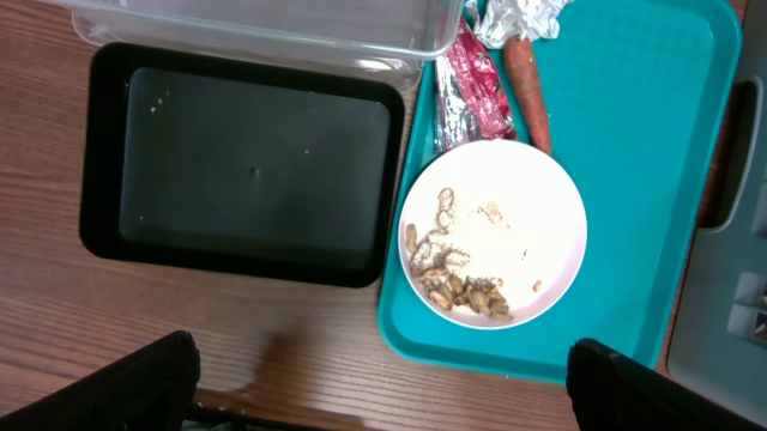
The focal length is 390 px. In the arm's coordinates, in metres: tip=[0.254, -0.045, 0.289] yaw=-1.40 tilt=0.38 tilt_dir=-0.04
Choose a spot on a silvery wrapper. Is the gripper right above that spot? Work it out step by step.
Silvery wrapper: pixel (523, 18)
Going straight down, the gripper lands at: (359, 226)
Gap right in the picture ≈ 0.146 m
Gap up in the picture ≈ 0.192 m
Picture right, in the arm's axes = (cos(yaw), sin(yaw)) = (cos(-1.40), sin(-1.40)) = (0.170, -0.985)
Picture up, in the arm's axes = (-sin(yaw), cos(yaw)) = (0.985, 0.170)
Move = gap right × picture right + gap up × picture up = 0.146 × (0.170, -0.985) + 0.192 × (0.985, 0.170) = (0.214, -0.111) m
Target = tip + move = (0.254, -0.045) + (0.214, -0.111) = (0.468, -0.156) m
Length of the move = √(0.214² + (-0.111)²) = 0.241 m
Lined up (within 0.02 m)? 0.241 ≥ 0.02, so no
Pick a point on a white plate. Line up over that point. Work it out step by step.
White plate: pixel (499, 171)
Going straight down, the gripper lands at: (359, 226)
Gap right in the picture ≈ 0.136 m
Gap up in the picture ≈ 0.055 m
Picture right, in the arm's axes = (cos(yaw), sin(yaw)) = (cos(-1.40), sin(-1.40)) = (0.170, -0.985)
Picture up, in the arm's axes = (-sin(yaw), cos(yaw)) = (0.985, 0.170)
Move = gap right × picture right + gap up × picture up = 0.136 × (0.170, -0.985) + 0.055 × (0.985, 0.170) = (0.077, -0.125) m
Target = tip + move = (0.254, -0.045) + (0.077, -0.125) = (0.331, -0.170) m
Length of the move = √(0.077² + (-0.125)²) = 0.147 m
Lined up already (within 0.02 m)? 0.147 ≥ 0.02, so no
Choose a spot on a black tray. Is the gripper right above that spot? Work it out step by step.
Black tray: pixel (243, 150)
Going straight down, the gripper lands at: (359, 226)
Gap right in the picture ≈ -0.112 m
Gap up in the picture ≈ 0.074 m
Picture right, in the arm's axes = (cos(yaw), sin(yaw)) = (cos(-1.40), sin(-1.40)) = (0.170, -0.985)
Picture up, in the arm's axes = (-sin(yaw), cos(yaw)) = (0.985, 0.170)
Move = gap right × picture right + gap up × picture up = -0.112 × (0.170, -0.985) + 0.074 × (0.985, 0.170) = (0.054, 0.123) m
Target = tip + move = (0.254, -0.045) + (0.054, 0.123) = (0.308, 0.078) m
Length of the move = √(0.054² + 0.123²) = 0.134 m
Lined up (within 0.02 m)? 0.134 ≥ 0.02, so no
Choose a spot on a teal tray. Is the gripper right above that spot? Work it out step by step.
Teal tray: pixel (638, 64)
Going straight down, the gripper lands at: (359, 226)
Gap right in the picture ≈ 0.281 m
Gap up in the picture ≈ 0.166 m
Picture right, in the arm's axes = (cos(yaw), sin(yaw)) = (cos(-1.40), sin(-1.40)) = (0.170, -0.985)
Picture up, in the arm's axes = (-sin(yaw), cos(yaw)) = (0.985, 0.170)
Move = gap right × picture right + gap up × picture up = 0.281 × (0.170, -0.985) + 0.166 × (0.985, 0.170) = (0.211, -0.249) m
Target = tip + move = (0.254, -0.045) + (0.211, -0.249) = (0.465, -0.294) m
Length of the move = √(0.211² + (-0.249)²) = 0.326 m
Lined up (within 0.02 m)? 0.326 ≥ 0.02, so no
